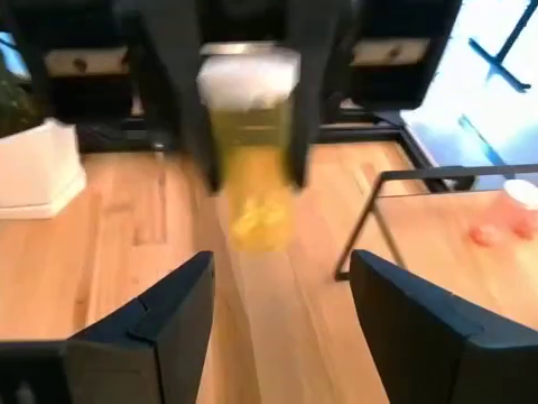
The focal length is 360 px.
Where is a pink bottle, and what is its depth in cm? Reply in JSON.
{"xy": [513, 208], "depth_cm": 29.2}
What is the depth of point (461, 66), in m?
2.692
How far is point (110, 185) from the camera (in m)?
0.519
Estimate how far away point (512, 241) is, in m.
0.330
